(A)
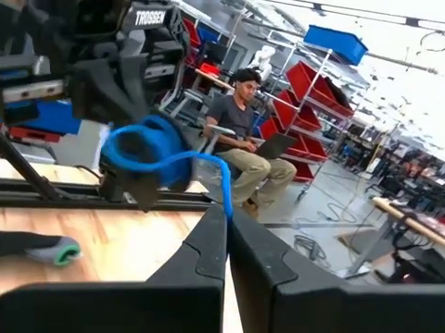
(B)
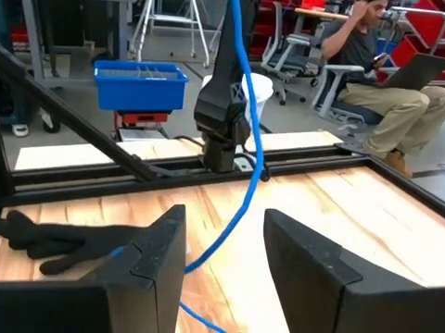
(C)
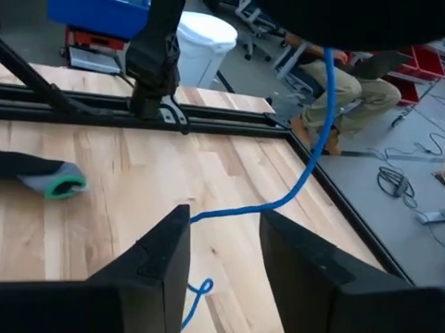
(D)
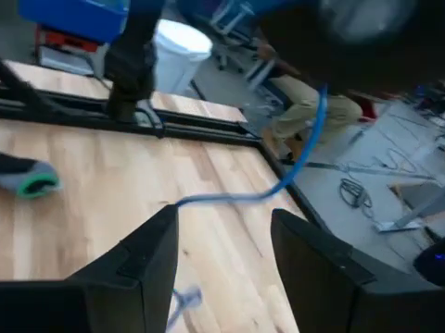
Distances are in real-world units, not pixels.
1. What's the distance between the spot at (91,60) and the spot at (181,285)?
Approximately 1.99 m.
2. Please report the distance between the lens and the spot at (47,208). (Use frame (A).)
Depth: 0.58 m.
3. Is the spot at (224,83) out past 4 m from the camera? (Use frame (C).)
No.
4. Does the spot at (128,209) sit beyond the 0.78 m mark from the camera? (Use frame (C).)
No.
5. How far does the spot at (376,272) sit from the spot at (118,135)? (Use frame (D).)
0.54 m
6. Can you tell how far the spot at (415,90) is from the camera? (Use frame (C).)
That's 3.33 m.
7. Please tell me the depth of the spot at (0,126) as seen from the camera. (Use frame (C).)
Close to 0.43 m.
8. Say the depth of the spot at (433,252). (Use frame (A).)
Roughly 2.40 m.
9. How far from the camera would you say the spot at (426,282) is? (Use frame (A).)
2.25 m, roughly.
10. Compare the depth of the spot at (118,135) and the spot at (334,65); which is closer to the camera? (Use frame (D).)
The spot at (334,65).
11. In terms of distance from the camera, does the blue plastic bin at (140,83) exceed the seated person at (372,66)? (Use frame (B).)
No.
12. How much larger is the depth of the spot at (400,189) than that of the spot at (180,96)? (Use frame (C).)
I'd say 1.80 m.
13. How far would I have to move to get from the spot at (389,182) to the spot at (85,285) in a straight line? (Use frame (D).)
I get 3.74 m.
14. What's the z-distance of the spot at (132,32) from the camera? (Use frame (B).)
4.09 m, roughly.
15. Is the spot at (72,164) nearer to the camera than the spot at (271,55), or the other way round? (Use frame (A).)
I'd say the spot at (72,164).
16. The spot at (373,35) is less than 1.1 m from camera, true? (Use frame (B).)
No.
